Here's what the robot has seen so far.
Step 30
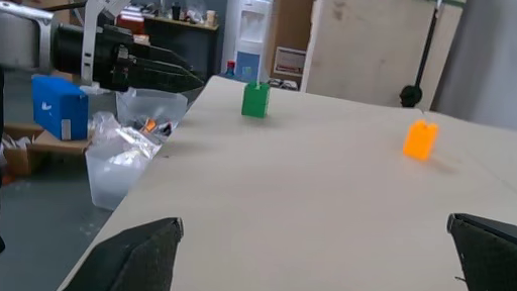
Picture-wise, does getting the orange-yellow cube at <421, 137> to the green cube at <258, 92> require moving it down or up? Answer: up
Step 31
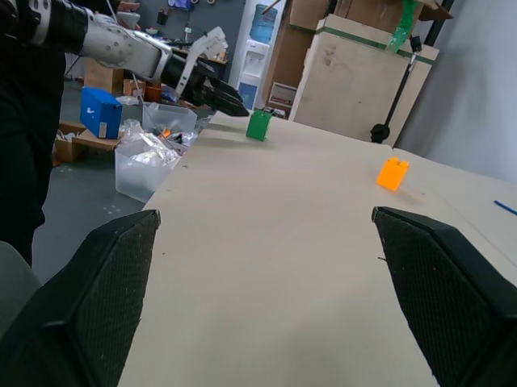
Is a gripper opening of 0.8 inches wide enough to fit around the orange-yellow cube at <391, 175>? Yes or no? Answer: No.
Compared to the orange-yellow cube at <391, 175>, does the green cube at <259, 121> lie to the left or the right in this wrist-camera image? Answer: left
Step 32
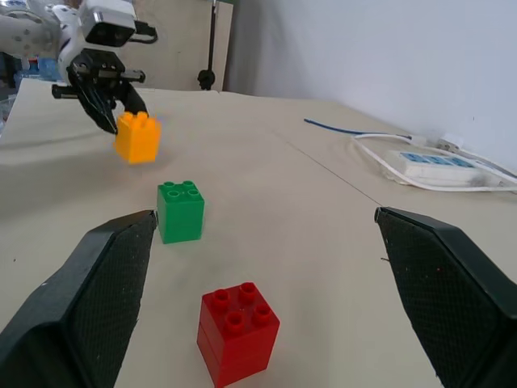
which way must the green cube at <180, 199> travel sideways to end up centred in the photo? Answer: right
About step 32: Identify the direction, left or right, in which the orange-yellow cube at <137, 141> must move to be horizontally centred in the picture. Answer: right
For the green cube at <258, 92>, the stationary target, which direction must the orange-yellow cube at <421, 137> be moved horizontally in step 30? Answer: left
